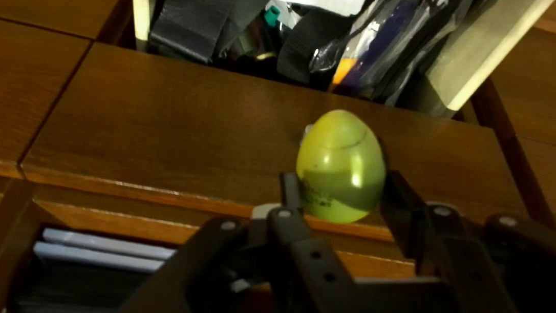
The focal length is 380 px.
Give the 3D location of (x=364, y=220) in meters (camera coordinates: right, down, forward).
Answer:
(0.058, 0.043, 0.252)

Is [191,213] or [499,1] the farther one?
[499,1]

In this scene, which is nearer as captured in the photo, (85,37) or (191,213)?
(191,213)

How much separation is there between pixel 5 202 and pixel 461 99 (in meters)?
0.355

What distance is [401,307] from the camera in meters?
0.087

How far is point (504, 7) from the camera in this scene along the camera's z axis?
0.296 metres

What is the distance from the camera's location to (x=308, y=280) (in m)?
0.087

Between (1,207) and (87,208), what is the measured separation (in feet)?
0.149

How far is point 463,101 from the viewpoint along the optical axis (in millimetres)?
343

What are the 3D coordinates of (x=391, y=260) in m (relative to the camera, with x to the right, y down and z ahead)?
(0.077, 0.071, 0.258)

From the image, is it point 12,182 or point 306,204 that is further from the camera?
point 12,182

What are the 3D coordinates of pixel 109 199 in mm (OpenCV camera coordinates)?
(-106, 27, 235)

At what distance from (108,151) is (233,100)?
0.100 m

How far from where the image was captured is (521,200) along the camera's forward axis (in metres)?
0.314

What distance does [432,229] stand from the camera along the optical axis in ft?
0.379

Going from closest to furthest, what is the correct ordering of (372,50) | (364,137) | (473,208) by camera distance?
(364,137) < (473,208) < (372,50)

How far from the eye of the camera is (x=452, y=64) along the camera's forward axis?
1.130ft

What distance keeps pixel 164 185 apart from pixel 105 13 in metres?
0.177

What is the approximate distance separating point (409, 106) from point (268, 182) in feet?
0.662

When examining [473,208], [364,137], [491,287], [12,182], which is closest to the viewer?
[491,287]

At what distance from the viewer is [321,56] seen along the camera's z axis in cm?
32.8

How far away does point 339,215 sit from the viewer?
0.138 m

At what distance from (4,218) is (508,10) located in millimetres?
373
